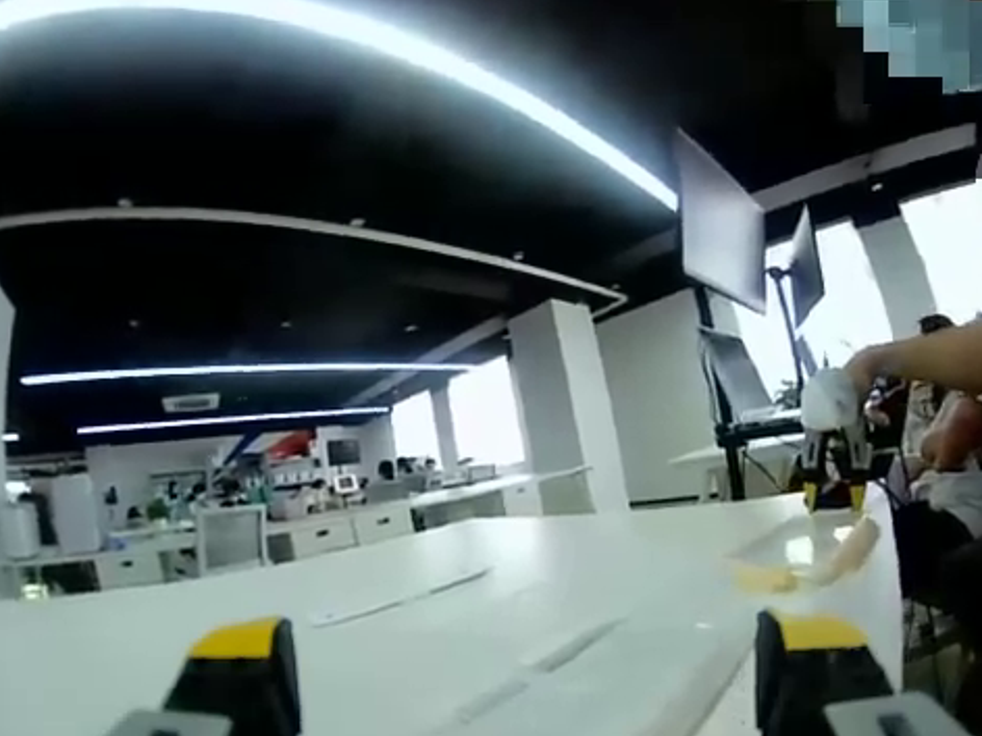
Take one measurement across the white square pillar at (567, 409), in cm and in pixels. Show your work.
Physical size ~ 105.7 cm
Edge pixels: (522, 418), (610, 402)
Apparent size = sqrt((610 - 522)**2 + (418 - 402)**2) = 89 px
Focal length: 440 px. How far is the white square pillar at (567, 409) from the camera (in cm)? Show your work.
Distance from the camera = focal length * physical size / apparent size = 440 * 105.7 / 89 = 522.6 cm
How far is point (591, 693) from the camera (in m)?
0.265
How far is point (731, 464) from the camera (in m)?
1.021
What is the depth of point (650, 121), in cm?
240.6
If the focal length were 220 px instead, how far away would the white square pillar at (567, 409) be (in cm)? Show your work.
Distance from the camera = focal length * physical size / apparent size = 220 * 105.7 / 89 = 261.3 cm
